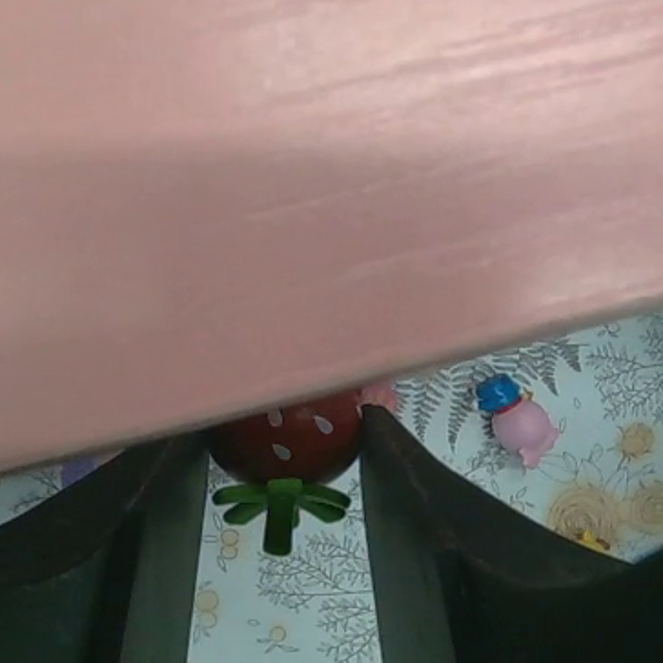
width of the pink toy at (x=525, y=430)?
I'd say 0.027 meters.
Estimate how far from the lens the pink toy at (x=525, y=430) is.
About 0.377 meters from the camera.
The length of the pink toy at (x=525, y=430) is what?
Approximately 0.051 meters.
